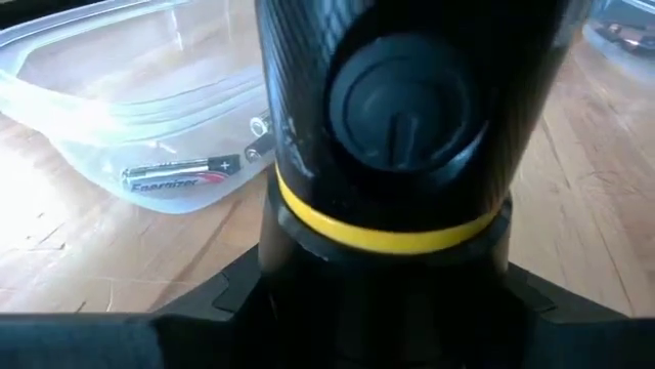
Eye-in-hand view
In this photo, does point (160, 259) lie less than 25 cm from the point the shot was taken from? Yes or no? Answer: yes
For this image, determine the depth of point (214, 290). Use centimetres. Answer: approx. 6.6 cm
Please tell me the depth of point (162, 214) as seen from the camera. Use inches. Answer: approx. 5.5 in
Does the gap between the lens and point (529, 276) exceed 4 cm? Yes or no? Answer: yes
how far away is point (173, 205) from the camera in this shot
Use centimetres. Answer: approx. 14.0 cm
